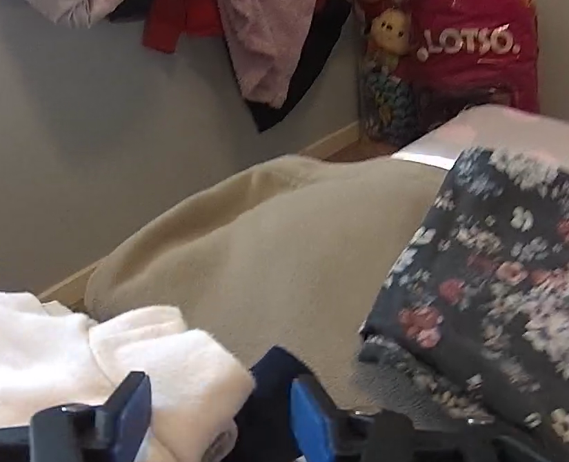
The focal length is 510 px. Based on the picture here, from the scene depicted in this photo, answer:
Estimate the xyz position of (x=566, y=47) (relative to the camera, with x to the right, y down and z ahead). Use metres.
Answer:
(0.864, -0.558, 1.319)

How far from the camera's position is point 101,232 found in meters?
1.25

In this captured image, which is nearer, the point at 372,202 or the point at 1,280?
the point at 372,202

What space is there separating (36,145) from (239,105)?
592 millimetres

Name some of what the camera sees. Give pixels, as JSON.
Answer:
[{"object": "cuff", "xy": [190, 384]}]

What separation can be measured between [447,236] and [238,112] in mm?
1168

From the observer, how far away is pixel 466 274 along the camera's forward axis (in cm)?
31.2

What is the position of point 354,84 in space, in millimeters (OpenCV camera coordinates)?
(251, -515, 1755)

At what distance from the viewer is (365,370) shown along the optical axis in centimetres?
30.6

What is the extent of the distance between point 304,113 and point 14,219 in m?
0.95

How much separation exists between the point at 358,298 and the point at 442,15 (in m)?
1.26

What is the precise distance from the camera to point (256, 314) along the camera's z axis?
0.36 meters

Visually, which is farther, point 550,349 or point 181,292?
point 181,292

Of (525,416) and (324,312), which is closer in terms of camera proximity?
(525,416)

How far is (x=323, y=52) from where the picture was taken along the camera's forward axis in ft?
4.77

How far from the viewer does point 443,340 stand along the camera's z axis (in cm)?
26.8

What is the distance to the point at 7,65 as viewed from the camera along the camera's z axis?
933 millimetres

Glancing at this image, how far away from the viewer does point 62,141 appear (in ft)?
3.57
